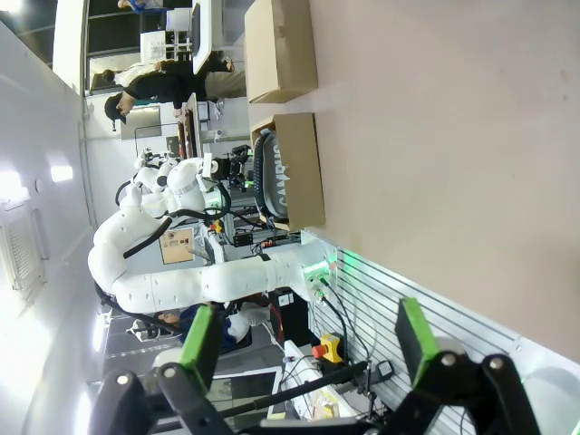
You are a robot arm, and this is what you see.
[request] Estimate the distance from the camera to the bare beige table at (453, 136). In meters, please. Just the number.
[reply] 0.360
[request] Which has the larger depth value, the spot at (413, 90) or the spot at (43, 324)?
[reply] spot at (43, 324)
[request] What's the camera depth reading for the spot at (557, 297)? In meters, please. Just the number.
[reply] 0.253
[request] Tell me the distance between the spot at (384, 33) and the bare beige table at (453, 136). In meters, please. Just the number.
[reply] 0.200
